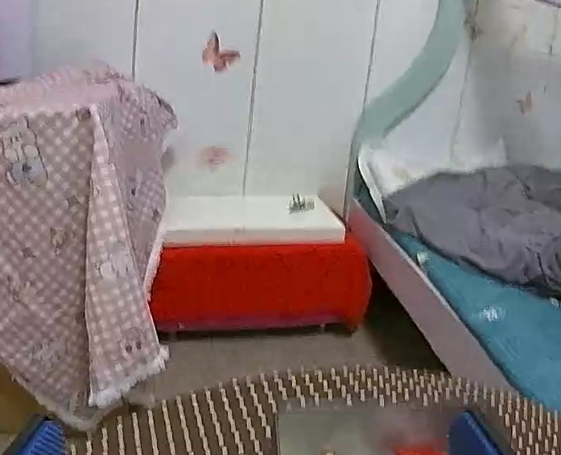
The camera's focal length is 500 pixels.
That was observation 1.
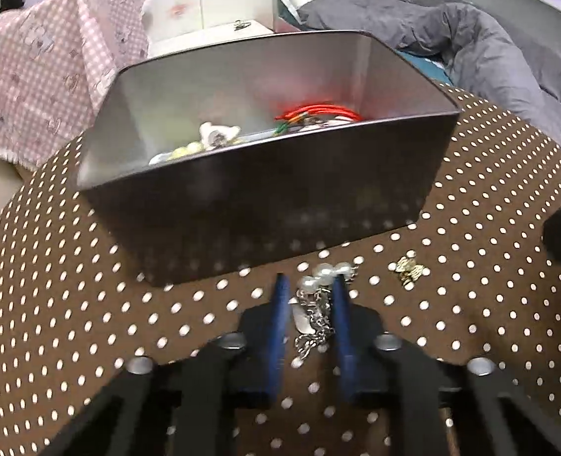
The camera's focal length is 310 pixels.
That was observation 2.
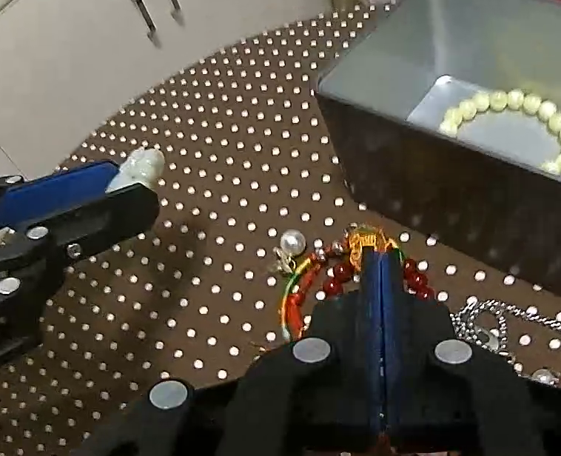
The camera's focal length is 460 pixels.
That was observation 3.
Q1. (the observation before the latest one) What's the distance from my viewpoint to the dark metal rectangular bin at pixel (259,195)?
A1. approximately 4.0 inches

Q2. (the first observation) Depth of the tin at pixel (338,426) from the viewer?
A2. approximately 11.3 inches

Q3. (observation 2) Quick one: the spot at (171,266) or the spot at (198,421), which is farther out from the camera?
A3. the spot at (171,266)

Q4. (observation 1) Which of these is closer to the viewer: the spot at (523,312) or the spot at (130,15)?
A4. the spot at (523,312)

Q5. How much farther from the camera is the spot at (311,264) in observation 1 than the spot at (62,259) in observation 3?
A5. 53.5 inches

